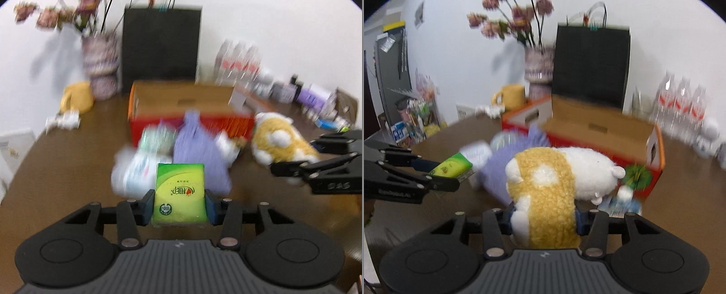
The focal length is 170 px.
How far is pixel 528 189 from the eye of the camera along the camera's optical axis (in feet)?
0.42

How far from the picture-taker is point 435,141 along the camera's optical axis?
42.4 centimetres

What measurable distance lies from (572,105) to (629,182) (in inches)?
12.03

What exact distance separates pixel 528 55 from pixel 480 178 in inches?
20.13

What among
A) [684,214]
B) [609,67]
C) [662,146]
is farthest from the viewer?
[609,67]

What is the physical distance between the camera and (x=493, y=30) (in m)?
0.44

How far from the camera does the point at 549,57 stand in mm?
538

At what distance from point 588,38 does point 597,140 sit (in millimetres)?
334

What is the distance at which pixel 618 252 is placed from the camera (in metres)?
0.05

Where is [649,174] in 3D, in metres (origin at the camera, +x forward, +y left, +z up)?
(0.234, -0.167, -0.019)

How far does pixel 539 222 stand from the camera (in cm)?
10.6

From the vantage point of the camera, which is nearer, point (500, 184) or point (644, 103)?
point (500, 184)

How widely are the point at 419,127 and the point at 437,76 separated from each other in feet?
1.93

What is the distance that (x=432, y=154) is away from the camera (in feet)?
1.23

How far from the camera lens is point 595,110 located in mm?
451

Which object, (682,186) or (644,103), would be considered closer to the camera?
(682,186)

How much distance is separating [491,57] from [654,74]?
817 millimetres

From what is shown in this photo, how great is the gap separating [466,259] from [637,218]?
85mm

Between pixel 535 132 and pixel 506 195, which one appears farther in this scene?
pixel 535 132

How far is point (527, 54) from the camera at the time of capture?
0.54m

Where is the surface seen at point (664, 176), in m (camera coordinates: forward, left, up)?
(0.314, -0.270, -0.030)

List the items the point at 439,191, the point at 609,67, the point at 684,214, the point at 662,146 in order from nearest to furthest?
the point at 439,191 < the point at 684,214 < the point at 662,146 < the point at 609,67

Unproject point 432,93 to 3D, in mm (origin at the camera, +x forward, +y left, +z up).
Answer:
(1371, 1196, 730)
